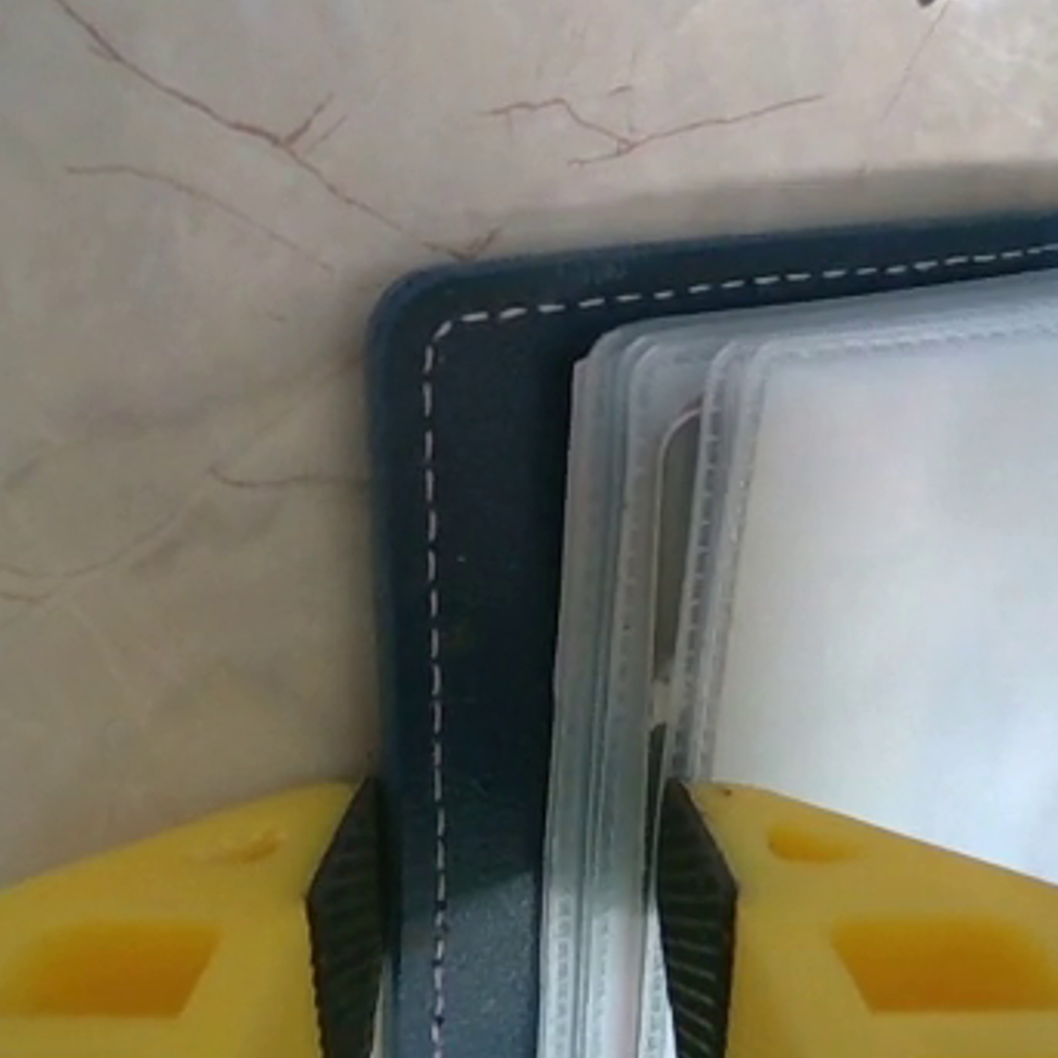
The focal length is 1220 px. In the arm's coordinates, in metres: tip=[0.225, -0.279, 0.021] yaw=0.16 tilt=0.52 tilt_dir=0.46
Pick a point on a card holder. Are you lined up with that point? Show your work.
Card holder: pixel (473, 572)
Spot straight below the gripper: (523, 844)
Offset right in the image ≈ -0.004 m
Offset up in the image ≈ 0.024 m
Image right, in the arm's axes = (cos(yaw), sin(yaw)) = (cos(0.16), sin(0.16)) = (0.987, 0.159)
Image up, in the arm's axes = (-sin(yaw), cos(yaw)) = (-0.159, 0.987)
Move = offset right * image right + offset up * image up = -0.004 * (0.987, 0.159) + 0.024 * (-0.159, 0.987) = (-0.008, 0.023) m
Goal = tip + move = (0.225, -0.279) + (-0.008, 0.023) = (0.217, -0.256) m
Distance to move = sqrt((-0.008)^2 + 0.023^2) = 0.024 m
Lined up (within 0.02 m)? 0.024 >= 0.02, so no
